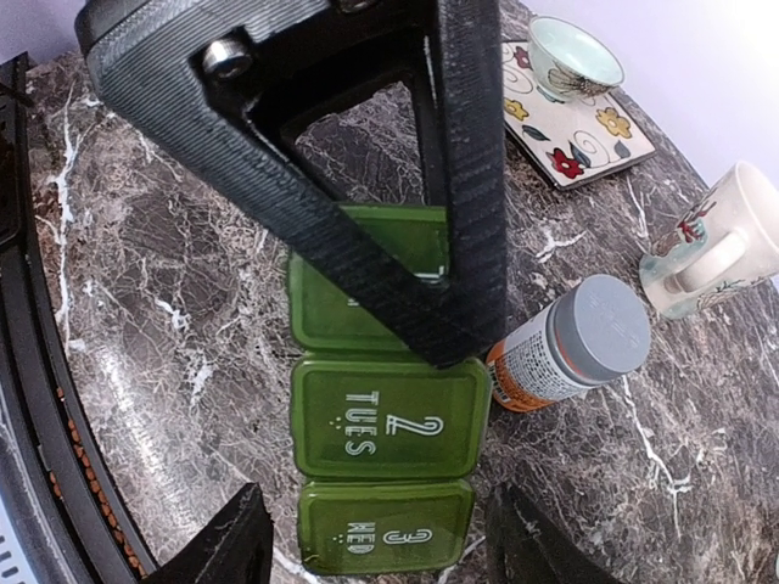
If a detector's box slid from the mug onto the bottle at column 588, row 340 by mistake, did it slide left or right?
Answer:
left
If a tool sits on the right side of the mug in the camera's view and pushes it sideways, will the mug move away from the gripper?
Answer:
no
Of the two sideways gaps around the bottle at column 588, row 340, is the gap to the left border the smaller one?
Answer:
no
